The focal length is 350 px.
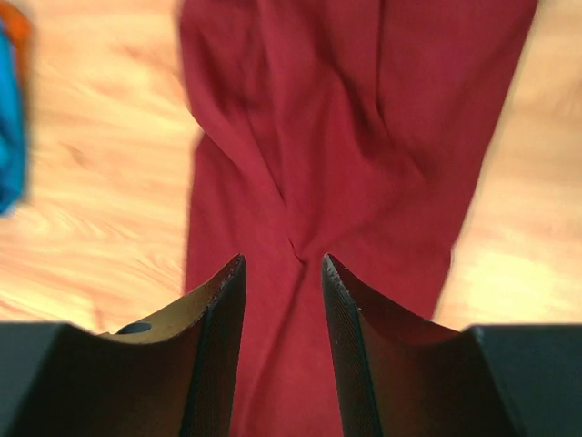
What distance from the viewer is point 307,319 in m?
0.290

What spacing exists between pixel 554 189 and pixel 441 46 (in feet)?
0.378

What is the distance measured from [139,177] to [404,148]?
251 millimetres

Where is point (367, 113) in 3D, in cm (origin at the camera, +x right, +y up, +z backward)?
(5.7, 7.3, -24.9)

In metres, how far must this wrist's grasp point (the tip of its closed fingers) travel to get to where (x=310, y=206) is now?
0.123

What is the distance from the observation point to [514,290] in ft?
0.774

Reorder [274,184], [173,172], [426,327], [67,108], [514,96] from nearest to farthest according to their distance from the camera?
[426,327] < [514,96] < [274,184] < [173,172] < [67,108]

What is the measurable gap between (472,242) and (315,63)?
6.58 inches

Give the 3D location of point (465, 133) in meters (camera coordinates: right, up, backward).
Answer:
(0.117, 0.055, -0.229)

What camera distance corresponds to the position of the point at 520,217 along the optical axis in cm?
22.9

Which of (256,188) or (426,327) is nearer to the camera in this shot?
(426,327)

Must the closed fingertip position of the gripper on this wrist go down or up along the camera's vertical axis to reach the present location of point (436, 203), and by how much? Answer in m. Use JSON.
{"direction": "up", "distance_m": 0.030}

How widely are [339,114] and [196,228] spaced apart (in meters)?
0.166

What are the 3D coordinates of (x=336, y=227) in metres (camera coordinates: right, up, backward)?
(0.038, -0.008, -0.269)

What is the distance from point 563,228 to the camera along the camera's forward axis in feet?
0.723

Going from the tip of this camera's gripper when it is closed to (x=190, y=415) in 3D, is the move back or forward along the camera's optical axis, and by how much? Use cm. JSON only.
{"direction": "back", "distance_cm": 8.0}

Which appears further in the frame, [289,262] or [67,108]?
[67,108]

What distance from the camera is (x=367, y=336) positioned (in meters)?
0.070

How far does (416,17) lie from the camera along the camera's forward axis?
0.226 m

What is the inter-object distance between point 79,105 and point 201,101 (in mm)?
165

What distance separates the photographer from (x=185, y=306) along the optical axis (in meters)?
0.092

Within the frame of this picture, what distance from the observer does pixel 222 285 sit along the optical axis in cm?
10.7

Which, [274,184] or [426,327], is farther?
[274,184]

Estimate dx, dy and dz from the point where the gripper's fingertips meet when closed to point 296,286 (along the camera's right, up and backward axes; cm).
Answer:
(0.9, -3.7, -14.2)

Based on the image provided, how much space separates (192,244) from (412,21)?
9.89 inches

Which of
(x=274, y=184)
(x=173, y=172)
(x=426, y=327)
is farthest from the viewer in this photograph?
(x=173, y=172)

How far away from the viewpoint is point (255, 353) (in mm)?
314
